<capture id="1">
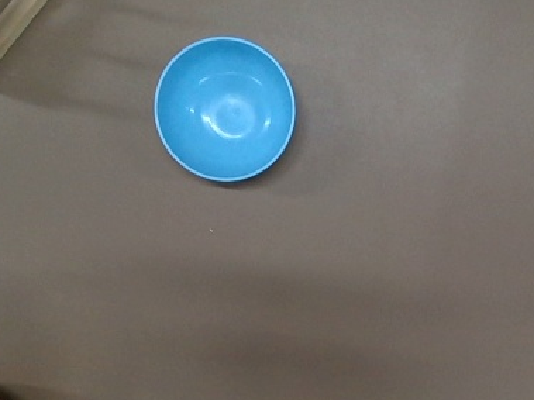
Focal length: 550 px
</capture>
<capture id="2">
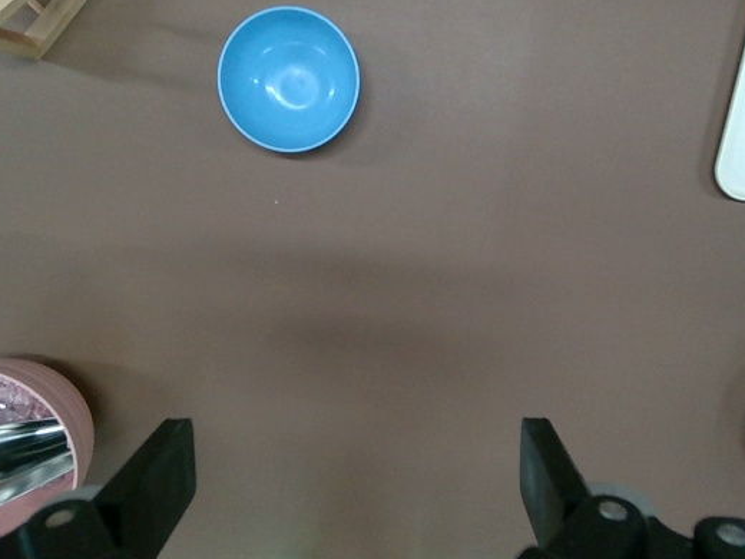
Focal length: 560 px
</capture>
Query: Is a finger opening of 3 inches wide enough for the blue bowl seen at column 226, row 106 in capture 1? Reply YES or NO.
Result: NO.
